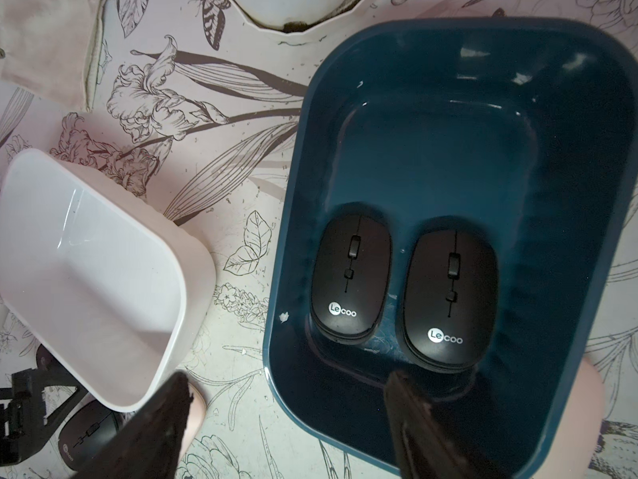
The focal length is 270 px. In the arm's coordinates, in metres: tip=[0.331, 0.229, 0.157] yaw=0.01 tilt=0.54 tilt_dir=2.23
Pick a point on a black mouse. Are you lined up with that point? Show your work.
Black mouse: at (351, 273)
Spot straight below the gripper: (340, 301)
Error right in the image ≈ 0.007 m
Error up in the image ≈ 0.020 m
Image right, in the arm's axes = (cos(yaw), sin(yaw)) = (cos(0.01), sin(0.01)) = (1.000, 0.010)
Image up, in the arm's axes = (-sin(yaw), cos(yaw)) = (-0.010, 1.000)
Move = error right × image right + error up × image up = 0.007 × (1.000, 0.010) + 0.020 × (-0.010, 1.000) = (0.007, 0.020) m
New position = tip + move = (0.331, 0.229) + (0.007, 0.020) = (0.338, 0.249) m
Distance to move = √(0.007² + 0.020²) = 0.021 m
Lined up (within 0.02 m)? 0.021 ≥ 0.02, so no
